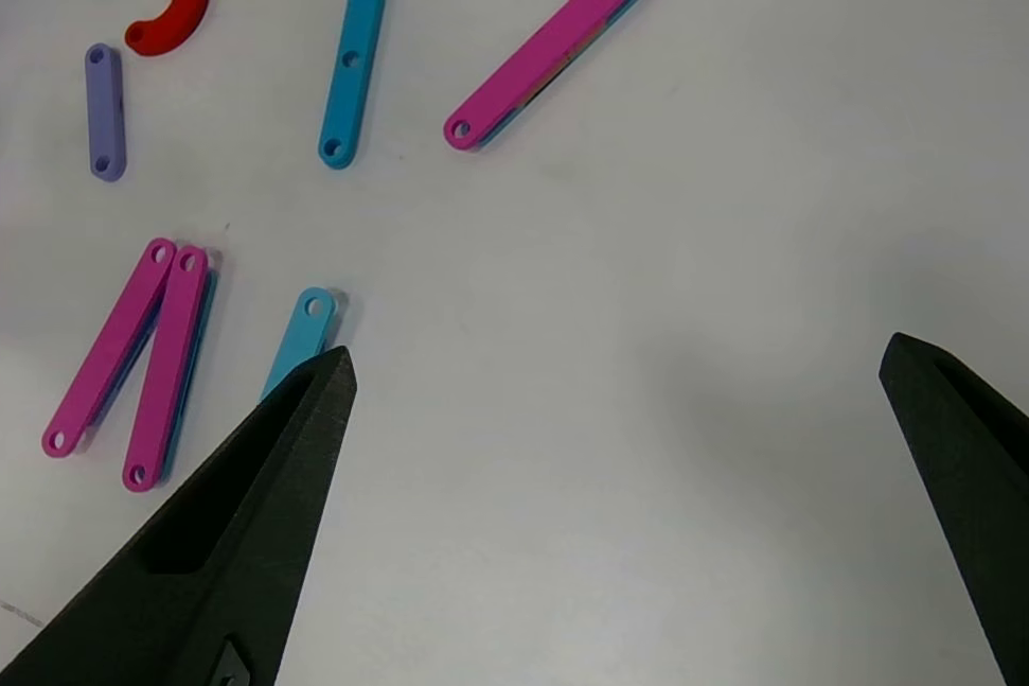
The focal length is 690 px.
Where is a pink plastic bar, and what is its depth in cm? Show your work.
Position in the image: (116, 343)
Endpoints: (53, 456), (171, 242)
Apparent size = sqrt((171 - 53)**2 + (456 - 242)**2) = 244 px
Real size ~ 12.9 cm
Distance from the camera = focal length * real size / apparent size = 690 * 12.9 / 244 = 36.5 cm
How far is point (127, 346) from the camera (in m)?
0.36
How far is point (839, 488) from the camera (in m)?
0.28
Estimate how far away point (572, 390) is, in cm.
31.1
